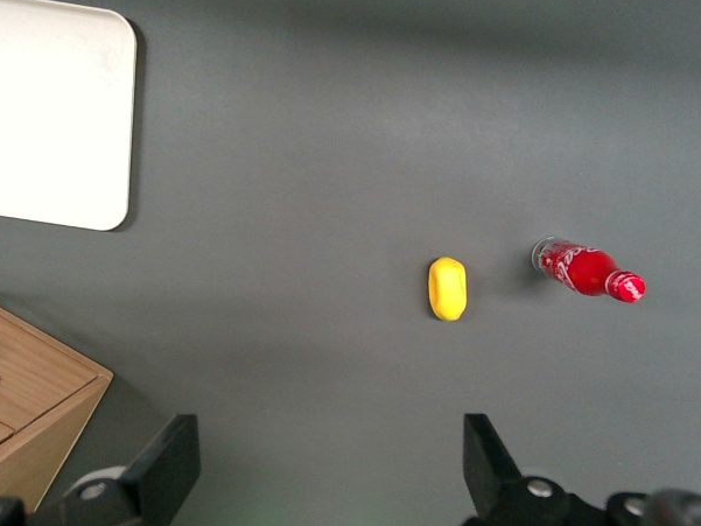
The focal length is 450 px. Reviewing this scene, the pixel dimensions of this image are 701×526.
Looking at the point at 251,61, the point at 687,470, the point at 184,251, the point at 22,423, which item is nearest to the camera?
the point at 22,423

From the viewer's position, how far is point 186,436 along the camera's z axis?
0.128 metres

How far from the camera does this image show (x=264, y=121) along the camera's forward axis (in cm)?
56.5

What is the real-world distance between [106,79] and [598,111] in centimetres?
61.5

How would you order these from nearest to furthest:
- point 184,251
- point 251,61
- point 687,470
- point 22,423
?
1. point 22,423
2. point 251,61
3. point 184,251
4. point 687,470

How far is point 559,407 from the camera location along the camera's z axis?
24.80 inches

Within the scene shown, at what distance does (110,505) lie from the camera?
0.091 m

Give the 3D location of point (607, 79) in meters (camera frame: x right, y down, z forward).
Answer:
(0.318, -0.227, 0.553)

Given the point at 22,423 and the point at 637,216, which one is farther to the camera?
the point at 637,216

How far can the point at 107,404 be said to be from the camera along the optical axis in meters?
0.636

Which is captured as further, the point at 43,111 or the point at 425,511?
the point at 425,511

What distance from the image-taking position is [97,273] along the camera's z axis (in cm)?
60.2

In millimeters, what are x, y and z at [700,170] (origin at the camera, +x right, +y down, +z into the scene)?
(450, -119, 570)

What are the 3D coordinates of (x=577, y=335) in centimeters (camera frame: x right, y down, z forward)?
(31.3, 10.0, 61.1)

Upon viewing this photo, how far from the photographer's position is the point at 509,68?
0.551 m

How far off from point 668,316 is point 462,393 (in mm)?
300

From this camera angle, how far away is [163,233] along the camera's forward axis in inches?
23.29

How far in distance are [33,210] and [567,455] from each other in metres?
0.813

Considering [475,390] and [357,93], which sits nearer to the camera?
[357,93]

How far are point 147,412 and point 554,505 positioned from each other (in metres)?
0.662

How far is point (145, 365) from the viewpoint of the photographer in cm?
62.5

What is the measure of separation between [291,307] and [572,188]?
399mm

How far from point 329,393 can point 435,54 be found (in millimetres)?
466
